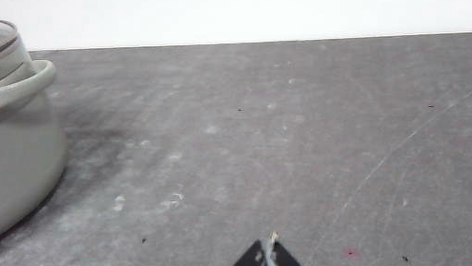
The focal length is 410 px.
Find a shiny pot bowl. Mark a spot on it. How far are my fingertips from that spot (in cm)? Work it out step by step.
Where the fingertips would meet: at (266, 250), depth ~ 13.4 cm
Shiny pot bowl: at (16, 144), depth ~ 31.6 cm
Forward = object depth - fingertip depth = 31.6 - 13.4 = 18.2 cm
Right of the fingertips ~ -18.9 cm
Down from the fingertips ~ -4.5 cm
Straight-line distance = sqrt(forward**2 + right**2 + down**2) = sqrt(18.2**2 + (-18.9)**2 + (-4.5)**2) = 26.6 cm
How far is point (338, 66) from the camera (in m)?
0.613
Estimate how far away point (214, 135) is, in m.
0.464
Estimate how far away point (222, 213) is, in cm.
34.5
